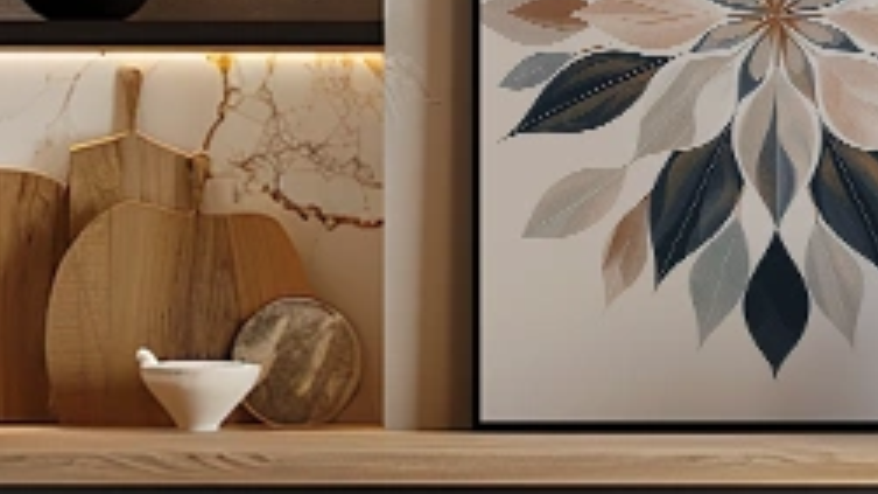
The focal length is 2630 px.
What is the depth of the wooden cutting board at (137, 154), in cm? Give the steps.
Endpoints: (136, 67), (72, 236)
Physical size ~ 28.0 cm
Apparent size = sqrt((136 - 72)**2 + (236 - 67)**2) = 181 px
Distance = focal length * physical size / apparent size = 2630 * 28.0 / 181 = 406.9 cm
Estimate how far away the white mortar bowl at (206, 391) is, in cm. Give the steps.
Endpoints: (136, 364), (260, 379)
Physical size ~ 17.9 cm
Apparent size = sqrt((260 - 136)**2 + (379 - 364)**2) = 125 px
Distance = focal length * physical size / apparent size = 2630 * 17.9 / 125 = 376.6 cm
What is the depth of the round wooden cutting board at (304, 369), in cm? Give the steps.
Endpoints: (231, 358), (362, 358)
Physical size ~ 20.0 cm
Apparent size = 362 - 231 = 131 px
Distance = focal length * physical size / apparent size = 2630 * 20.0 / 131 = 401.5 cm
